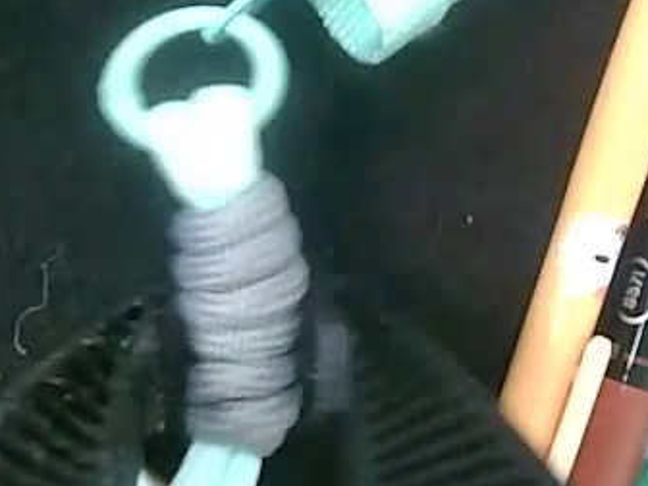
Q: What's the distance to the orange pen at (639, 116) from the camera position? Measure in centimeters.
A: 14.6cm.
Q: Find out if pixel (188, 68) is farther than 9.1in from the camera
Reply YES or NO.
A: NO.
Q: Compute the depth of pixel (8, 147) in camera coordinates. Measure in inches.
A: 5.3in.
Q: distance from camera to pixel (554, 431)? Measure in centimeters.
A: 14.6cm.
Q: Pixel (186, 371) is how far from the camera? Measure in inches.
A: 4.9in.
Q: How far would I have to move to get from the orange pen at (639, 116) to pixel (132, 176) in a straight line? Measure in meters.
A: 0.083m.
